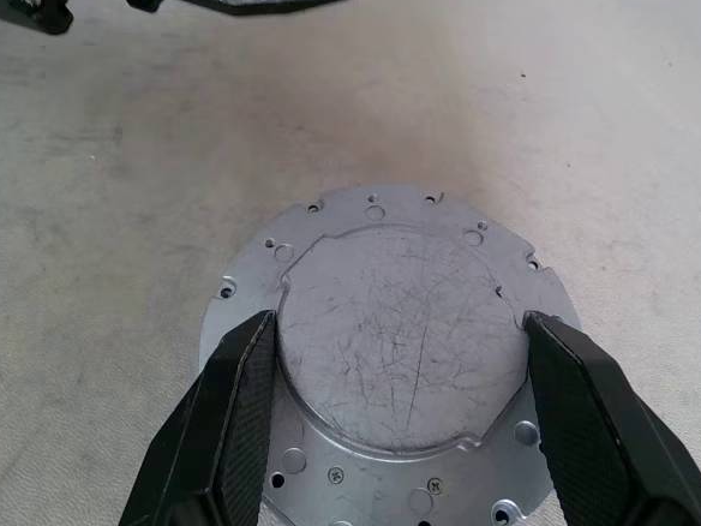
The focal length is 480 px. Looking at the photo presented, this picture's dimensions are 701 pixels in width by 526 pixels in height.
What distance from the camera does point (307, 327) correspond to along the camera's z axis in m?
0.100

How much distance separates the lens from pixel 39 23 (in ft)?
0.403

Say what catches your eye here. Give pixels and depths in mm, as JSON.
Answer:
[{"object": "silver round lid", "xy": [417, 392], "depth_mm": 93}]

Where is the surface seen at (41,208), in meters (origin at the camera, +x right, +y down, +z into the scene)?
(-0.096, -0.017, 0.145)

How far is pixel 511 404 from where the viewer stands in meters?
0.094

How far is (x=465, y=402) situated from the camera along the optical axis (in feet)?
0.303

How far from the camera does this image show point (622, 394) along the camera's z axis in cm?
7.3

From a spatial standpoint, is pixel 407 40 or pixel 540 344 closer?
pixel 540 344

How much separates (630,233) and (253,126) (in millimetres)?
139

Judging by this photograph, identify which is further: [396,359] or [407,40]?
[407,40]

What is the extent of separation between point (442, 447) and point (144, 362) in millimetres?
81

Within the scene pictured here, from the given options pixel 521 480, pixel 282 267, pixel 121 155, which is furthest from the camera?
pixel 121 155

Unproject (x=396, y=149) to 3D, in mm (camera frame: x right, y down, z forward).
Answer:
(17, -42, 173)

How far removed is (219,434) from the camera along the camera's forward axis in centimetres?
6.7

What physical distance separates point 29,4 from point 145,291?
7.8 centimetres

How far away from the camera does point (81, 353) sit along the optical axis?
124mm

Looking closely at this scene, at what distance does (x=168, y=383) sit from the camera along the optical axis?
0.403 ft
